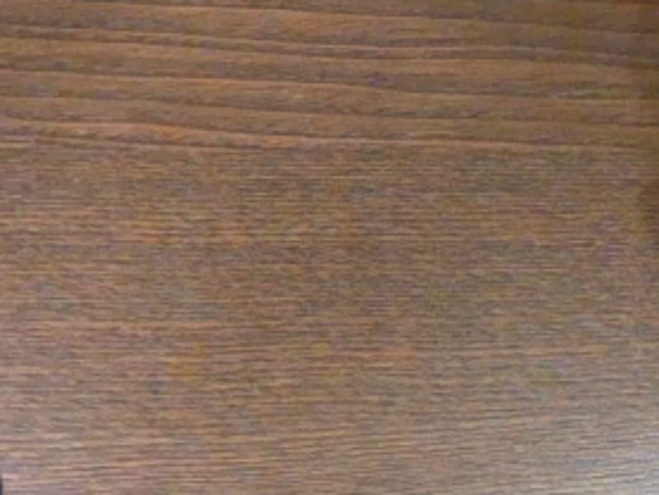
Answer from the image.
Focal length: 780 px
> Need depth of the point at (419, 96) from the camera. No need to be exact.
20 centimeters
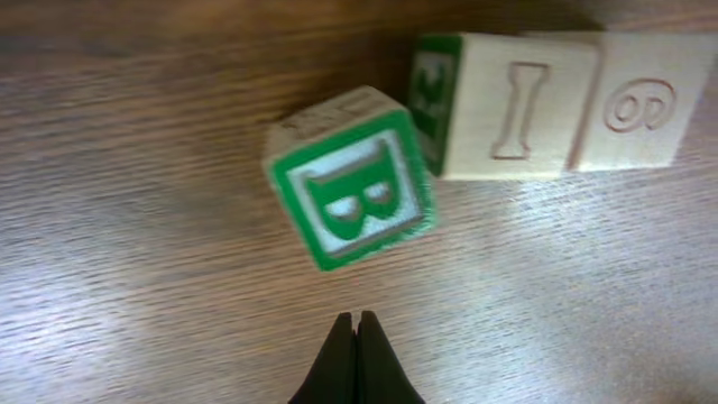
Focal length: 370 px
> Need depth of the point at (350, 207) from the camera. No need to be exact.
8 centimeters
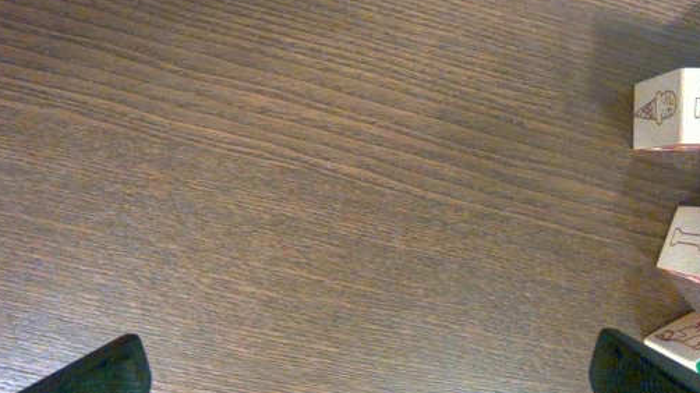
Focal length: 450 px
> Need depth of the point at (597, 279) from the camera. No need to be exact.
20 centimeters
